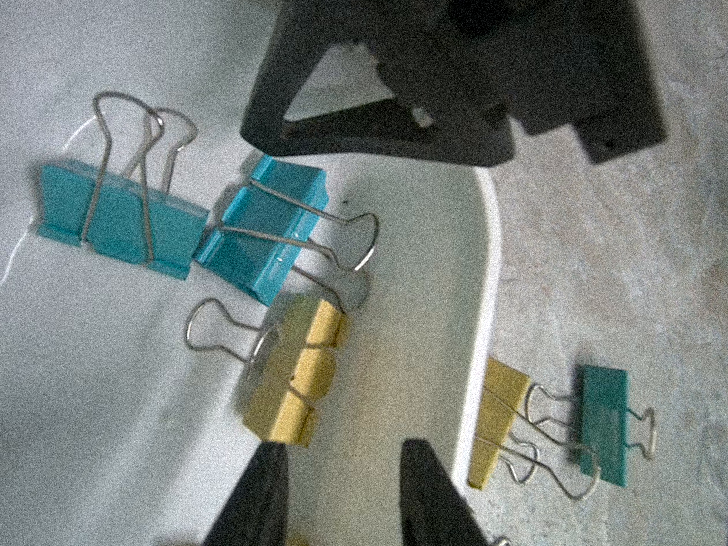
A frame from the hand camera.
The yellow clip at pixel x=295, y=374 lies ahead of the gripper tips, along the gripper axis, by 45 mm.
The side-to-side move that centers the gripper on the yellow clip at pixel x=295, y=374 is 18 mm to the left.
